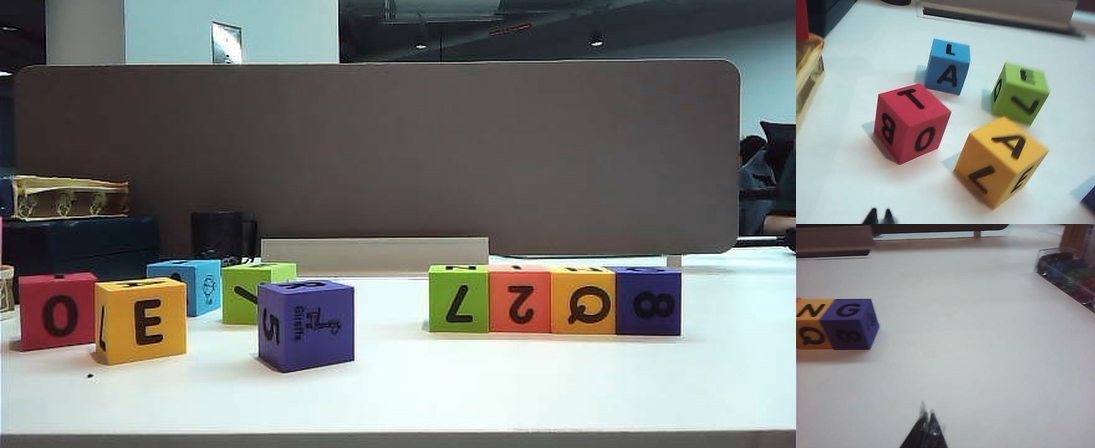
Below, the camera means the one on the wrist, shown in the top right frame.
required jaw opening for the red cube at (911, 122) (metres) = 0.084
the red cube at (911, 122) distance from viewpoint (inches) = 9.4
